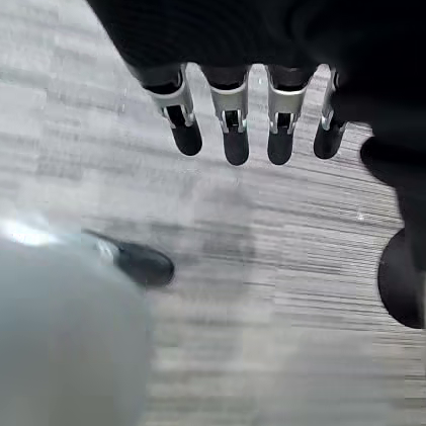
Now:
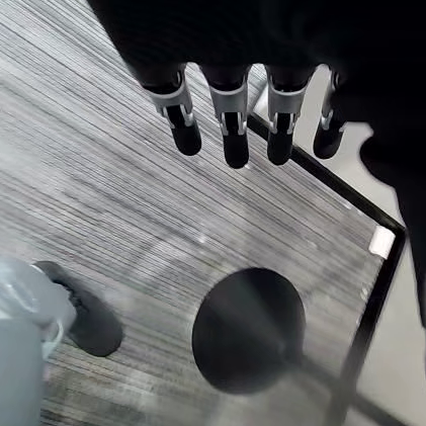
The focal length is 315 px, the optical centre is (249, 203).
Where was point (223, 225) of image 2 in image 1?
[375, 199]
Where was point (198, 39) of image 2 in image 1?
on the gripper
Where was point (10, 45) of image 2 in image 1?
hidden
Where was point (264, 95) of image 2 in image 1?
hidden
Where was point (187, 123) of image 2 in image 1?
on the gripper
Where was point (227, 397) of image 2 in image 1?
[421, 330]
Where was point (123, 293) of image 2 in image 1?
[322, 280]
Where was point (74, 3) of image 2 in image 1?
hidden
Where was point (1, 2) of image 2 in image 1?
hidden
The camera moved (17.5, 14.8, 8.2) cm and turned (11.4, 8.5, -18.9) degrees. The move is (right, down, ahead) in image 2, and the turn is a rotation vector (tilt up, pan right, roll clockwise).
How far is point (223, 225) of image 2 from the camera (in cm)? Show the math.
In image 1: (375, 199)
Lens distortion: small
Without the rotation = (375, 199) rotated by (-11.4, -8.5, 18.9) degrees = (311, 293)
Parallax in x = 311 - 223 = 88 px
Pixels from centre = 311 - 249 = 62 px
Depth = (focal length * move right - pixels from centre * move ahead) / parallax = (315 * 17.5 - 62 * 8.2) / 88 = (5512.5 - 508.4) / 88 = 5004.1 / 88 = 56.9 cm
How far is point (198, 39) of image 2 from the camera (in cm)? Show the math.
In image 1: it moves with the camera, so can't triangulate
Depth ≈ 7.2 cm
